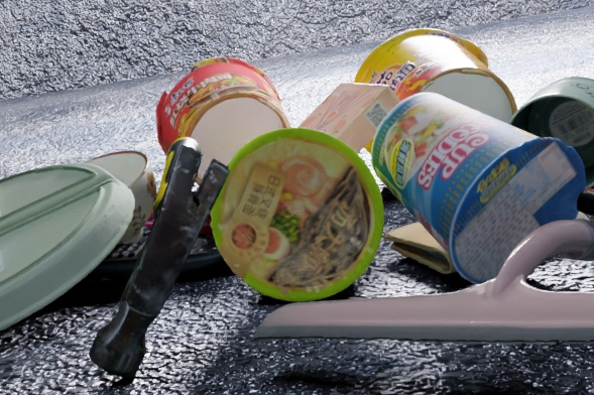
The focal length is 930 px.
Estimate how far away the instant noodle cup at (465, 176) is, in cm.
58.2
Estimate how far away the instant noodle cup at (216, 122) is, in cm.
93.5
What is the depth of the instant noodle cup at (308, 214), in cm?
64.4
